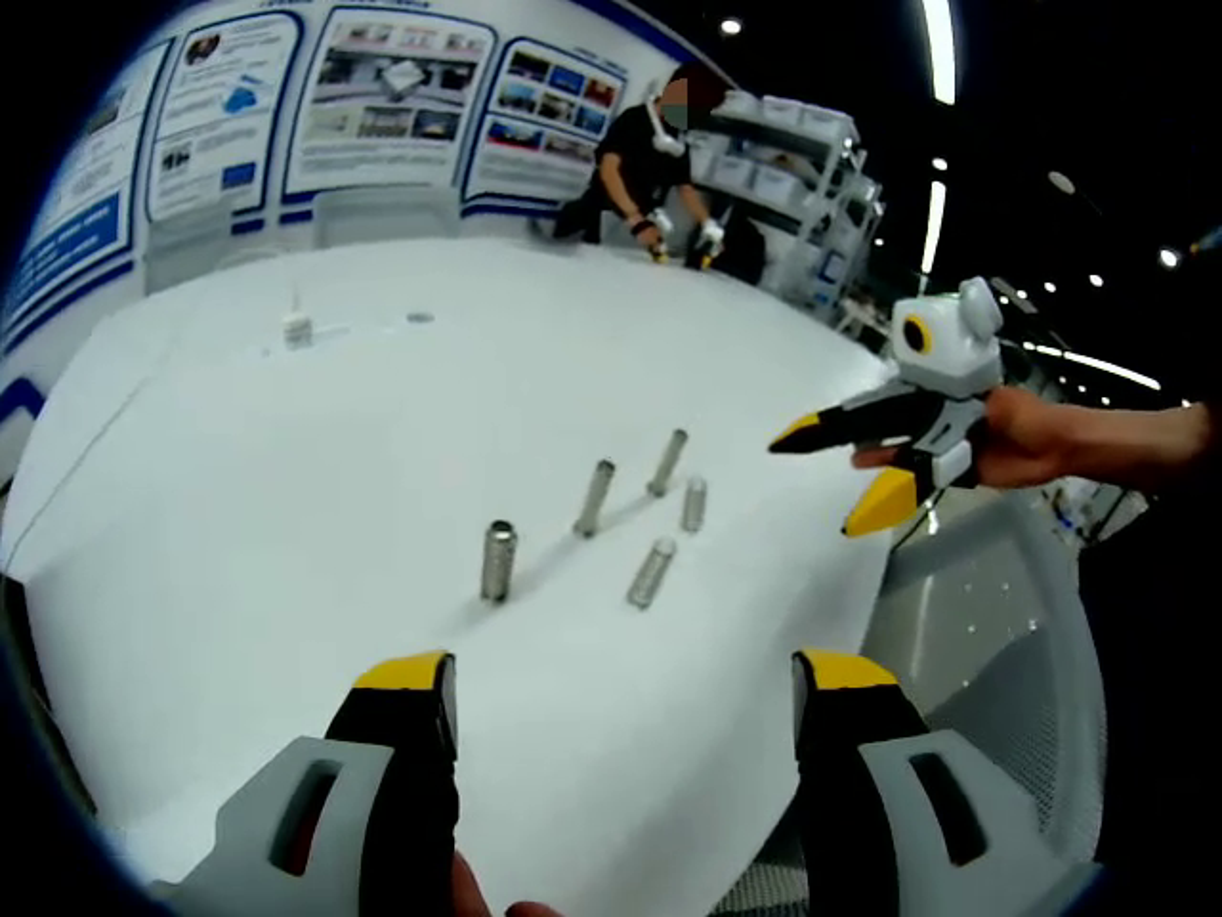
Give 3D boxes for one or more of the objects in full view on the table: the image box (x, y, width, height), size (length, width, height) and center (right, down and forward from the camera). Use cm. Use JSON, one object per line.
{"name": "metal cylinder", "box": [481, 520, 36, 82], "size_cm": [1.4, 1.0, 5.8], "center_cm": [-5.8, 5.6, 19.5]}
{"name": "metal cylinder", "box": [573, 458, 42, 81], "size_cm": [1.3, 0.8, 5.7], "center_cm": [-1.1, 2.9, 25.2]}

